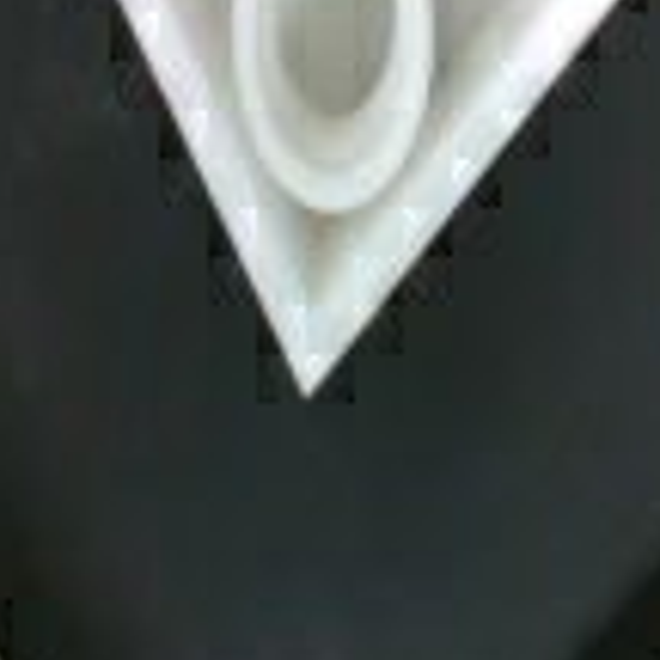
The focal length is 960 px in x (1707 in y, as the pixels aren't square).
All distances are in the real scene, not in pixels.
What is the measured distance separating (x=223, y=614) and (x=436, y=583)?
46mm

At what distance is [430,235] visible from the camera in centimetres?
18.5

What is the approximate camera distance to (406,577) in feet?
0.681

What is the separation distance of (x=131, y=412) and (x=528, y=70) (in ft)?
0.292

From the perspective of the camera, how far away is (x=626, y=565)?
0.680ft

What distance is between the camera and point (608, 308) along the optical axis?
197 mm

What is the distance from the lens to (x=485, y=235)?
194mm

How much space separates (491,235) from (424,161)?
20 mm

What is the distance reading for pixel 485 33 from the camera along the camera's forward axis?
0.186 meters

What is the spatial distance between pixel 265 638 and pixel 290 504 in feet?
0.061

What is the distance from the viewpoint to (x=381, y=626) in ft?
0.687

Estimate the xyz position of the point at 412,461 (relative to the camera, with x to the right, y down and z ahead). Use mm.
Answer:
(17, 16, 203)

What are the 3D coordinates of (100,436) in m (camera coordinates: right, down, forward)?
(-0.047, 0.012, 0.202)

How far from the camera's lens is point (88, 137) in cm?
19.1

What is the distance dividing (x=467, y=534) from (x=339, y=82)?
0.062 metres

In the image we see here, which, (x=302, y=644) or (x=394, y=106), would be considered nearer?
(x=394, y=106)

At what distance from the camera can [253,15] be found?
18.1 cm

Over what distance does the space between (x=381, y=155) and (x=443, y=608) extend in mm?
60

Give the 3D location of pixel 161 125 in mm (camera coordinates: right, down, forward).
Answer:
(-33, -23, 190)
